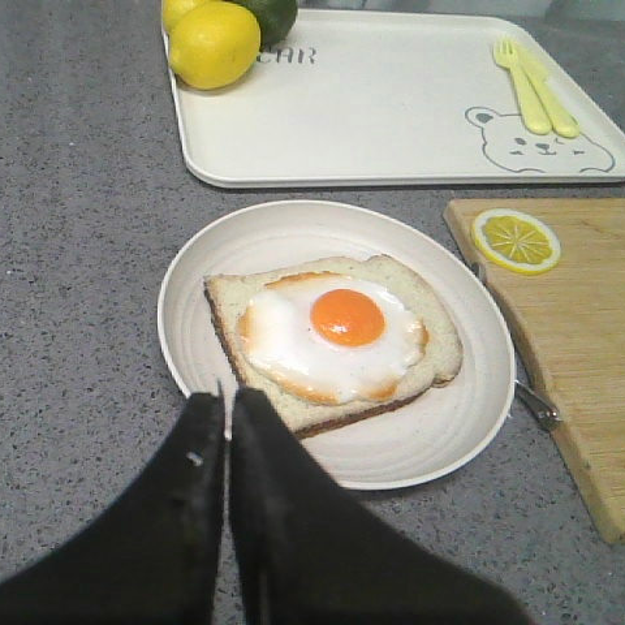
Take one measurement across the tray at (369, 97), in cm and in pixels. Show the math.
True span ≈ 37.2 cm
Edge pixels: (175, 100), (585, 93)
Apparent span = √((585 − 175)² + (100 − 93)²) = 410 px
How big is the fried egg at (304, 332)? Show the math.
True span ≈ 9.9 cm
Edge pixels: (241, 318), (418, 359)
Apparent span = √((418 − 241)² + (359 − 318)²) = 182 px
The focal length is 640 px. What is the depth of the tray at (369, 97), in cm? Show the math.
Distance from the camera = focal length × true span / apparent span = 640 × 37.2 / 410 = 58.1 cm
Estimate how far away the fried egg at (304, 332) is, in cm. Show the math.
Distance from the camera = focal length × true span / apparent span = 640 × 9.9 / 182 = 34.8 cm
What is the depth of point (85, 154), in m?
0.47
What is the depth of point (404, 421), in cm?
34.6
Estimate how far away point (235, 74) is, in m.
0.53
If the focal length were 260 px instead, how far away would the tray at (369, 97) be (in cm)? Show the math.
Distance from the camera = focal length × true span / apparent span = 260 × 37.2 / 410 = 23.6 cm
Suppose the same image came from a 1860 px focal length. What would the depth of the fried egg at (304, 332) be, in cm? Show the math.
Distance from the camera = focal length × true span / apparent span = 1860 × 9.9 / 182 = 101.2 cm
